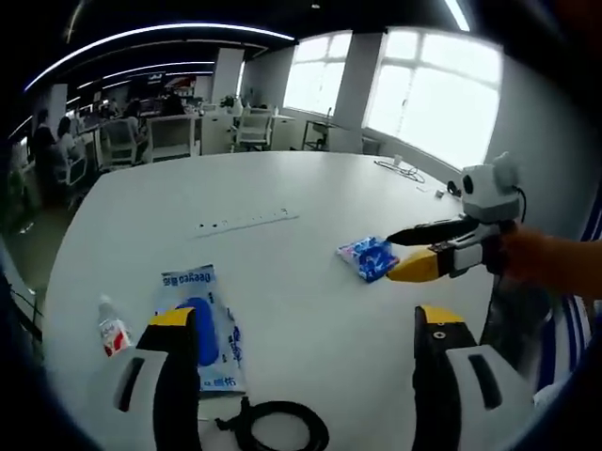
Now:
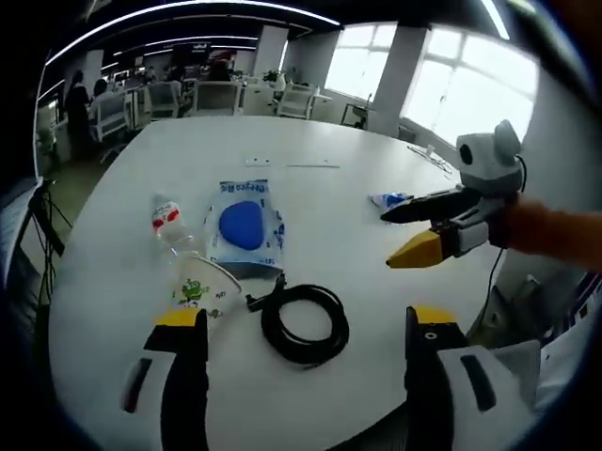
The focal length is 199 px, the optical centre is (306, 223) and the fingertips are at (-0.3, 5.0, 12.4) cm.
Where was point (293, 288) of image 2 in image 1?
[262, 405]
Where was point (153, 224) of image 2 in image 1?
[104, 347]
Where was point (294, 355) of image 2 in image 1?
out of view
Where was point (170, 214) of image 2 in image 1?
[115, 340]
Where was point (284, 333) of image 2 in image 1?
[261, 448]
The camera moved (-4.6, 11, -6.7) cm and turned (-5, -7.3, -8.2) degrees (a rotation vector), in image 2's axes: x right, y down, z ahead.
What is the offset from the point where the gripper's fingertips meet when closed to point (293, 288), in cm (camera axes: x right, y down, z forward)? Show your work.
Same point in image 1: (262, 405)
Lens distortion: too large to triangulate
Estimated depth ≈ 24.4 cm
Right of the camera ≈ -1.6 cm
Down from the camera ≈ 8.4 cm
Offset = (right, down, depth) - fingertips = (-1.6, 8.4, 24.4) - (-0.3, 5.0, 12.4) = (-1.3, 3.4, 12.0) cm
Between the fingers? no
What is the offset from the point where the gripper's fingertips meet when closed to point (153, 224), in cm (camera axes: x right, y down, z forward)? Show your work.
Same point in image 1: (104, 347)
Lens distortion: too large to triangulate
Estimated depth ≈ 21.7 cm
Right of the camera ≈ -21.4 cm
Down from the camera ≈ 0.1 cm
Offset = (right, down, depth) - fingertips = (-21.4, 0.1, 21.7) - (-0.3, 5.0, 12.4) = (-21.1, -4.9, 9.3) cm
Between the fingers? no
